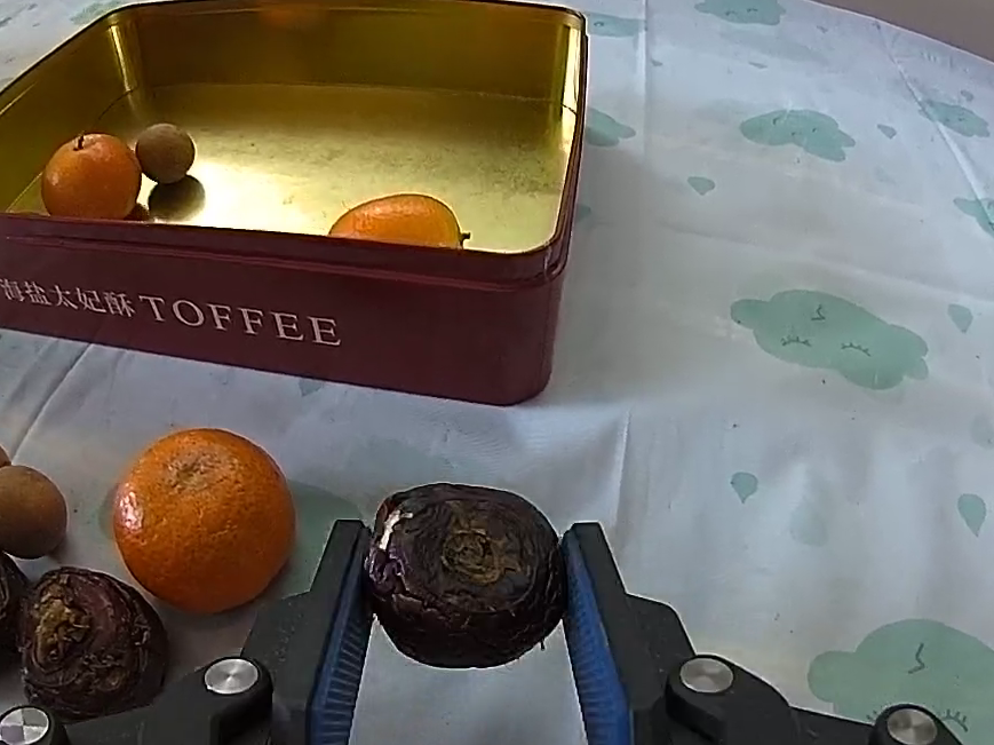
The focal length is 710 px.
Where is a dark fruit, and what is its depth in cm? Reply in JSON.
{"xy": [466, 569], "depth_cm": 10.6}
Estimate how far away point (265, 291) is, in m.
0.176
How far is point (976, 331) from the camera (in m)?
0.217
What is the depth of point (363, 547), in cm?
11.2
